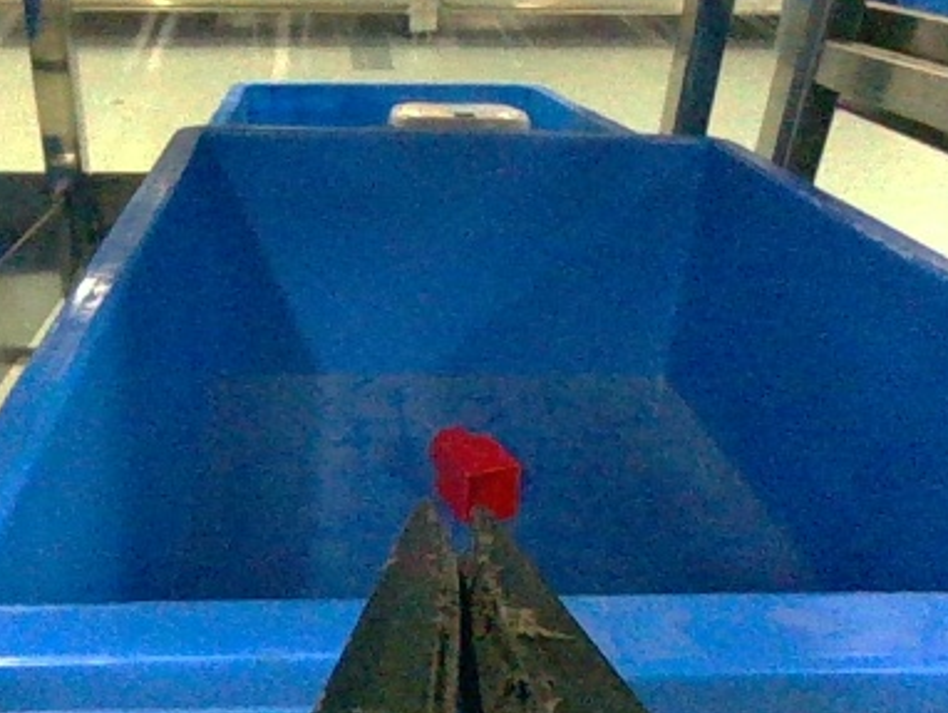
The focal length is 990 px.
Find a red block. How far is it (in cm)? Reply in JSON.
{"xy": [477, 473], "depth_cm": 52.1}
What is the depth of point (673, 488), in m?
0.563
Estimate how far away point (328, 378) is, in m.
0.672
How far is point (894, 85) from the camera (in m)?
0.832
